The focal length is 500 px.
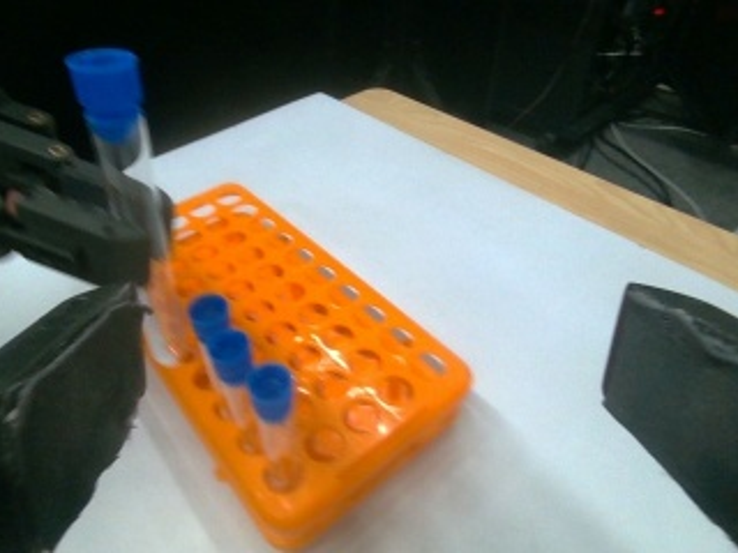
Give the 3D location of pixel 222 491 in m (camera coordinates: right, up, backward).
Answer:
(-0.077, -0.114, -0.258)

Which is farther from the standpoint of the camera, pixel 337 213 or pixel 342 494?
pixel 337 213

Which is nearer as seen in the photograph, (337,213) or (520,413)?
(520,413)

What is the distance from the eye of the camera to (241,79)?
46.81 inches

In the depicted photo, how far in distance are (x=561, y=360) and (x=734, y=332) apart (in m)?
0.264

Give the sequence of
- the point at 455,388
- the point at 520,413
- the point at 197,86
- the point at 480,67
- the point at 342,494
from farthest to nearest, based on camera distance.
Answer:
the point at 480,67
the point at 197,86
the point at 520,413
the point at 455,388
the point at 342,494

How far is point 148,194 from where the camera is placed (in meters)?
0.140

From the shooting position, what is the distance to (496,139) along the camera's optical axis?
56.7 centimetres

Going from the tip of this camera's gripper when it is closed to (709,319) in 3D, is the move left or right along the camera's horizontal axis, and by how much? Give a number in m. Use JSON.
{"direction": "right", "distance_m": 0.050}

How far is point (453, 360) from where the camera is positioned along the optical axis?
0.856 ft

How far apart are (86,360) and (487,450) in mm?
250

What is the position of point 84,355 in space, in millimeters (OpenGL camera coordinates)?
(-39, -11, -65)

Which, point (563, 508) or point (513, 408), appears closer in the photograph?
point (563, 508)

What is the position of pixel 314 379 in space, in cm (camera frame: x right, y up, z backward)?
(-2.8, -5.2, -25.4)

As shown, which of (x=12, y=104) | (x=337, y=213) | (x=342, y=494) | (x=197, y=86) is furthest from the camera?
(x=197, y=86)

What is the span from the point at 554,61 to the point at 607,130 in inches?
21.11

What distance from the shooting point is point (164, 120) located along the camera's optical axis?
1.061 meters

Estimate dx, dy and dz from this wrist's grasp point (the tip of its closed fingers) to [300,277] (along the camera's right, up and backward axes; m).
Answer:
(-0.040, 0.006, -0.193)

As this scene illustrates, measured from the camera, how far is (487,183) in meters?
0.467

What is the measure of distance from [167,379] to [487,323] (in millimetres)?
207

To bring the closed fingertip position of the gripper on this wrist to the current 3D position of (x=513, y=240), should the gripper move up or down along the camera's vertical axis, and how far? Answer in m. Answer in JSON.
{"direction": "up", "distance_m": 0.035}

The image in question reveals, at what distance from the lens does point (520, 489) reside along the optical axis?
264 millimetres

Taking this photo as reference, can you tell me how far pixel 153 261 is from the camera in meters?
0.150

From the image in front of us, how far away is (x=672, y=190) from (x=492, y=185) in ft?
4.454

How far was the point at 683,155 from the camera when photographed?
1.698 meters

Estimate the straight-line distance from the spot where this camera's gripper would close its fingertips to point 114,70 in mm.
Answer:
81

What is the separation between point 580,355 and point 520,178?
0.234 m
